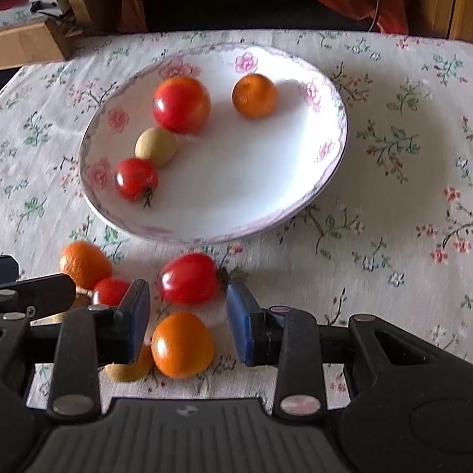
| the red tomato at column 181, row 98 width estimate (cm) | 4.1 |
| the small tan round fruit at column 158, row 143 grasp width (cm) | 2.7 |
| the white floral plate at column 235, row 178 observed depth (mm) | 257 |
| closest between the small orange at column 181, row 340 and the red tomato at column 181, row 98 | small orange |
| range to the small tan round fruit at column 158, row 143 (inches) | 10.3 |
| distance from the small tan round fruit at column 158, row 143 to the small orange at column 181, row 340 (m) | 0.135 |
